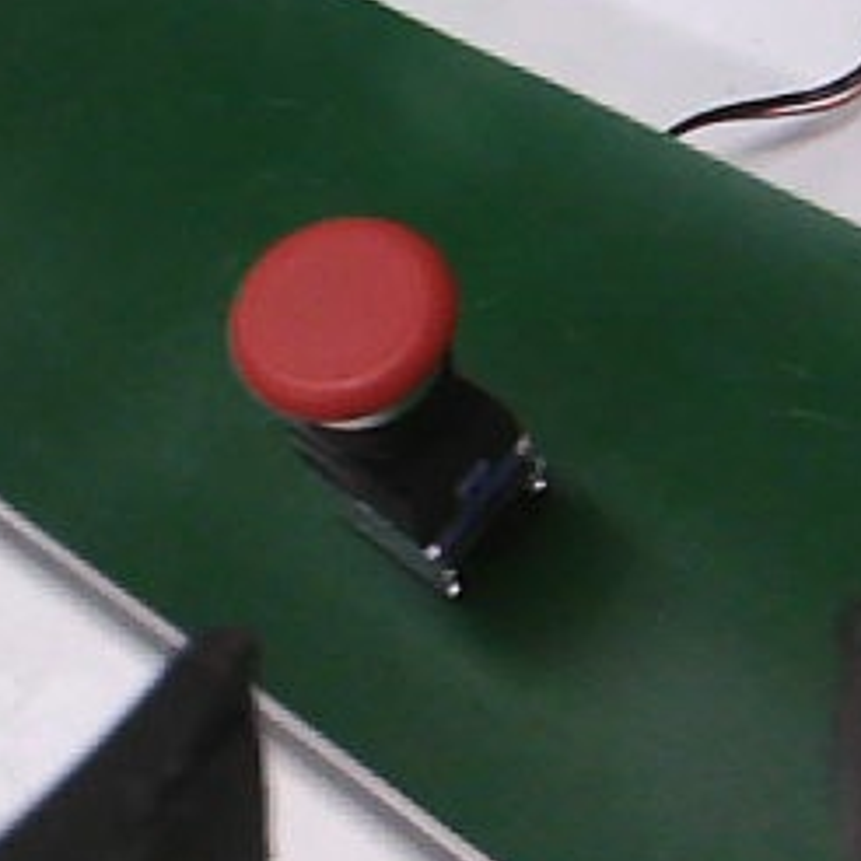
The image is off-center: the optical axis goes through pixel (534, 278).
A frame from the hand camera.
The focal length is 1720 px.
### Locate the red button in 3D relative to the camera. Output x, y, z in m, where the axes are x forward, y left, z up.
(0.270, 0.030, -0.008)

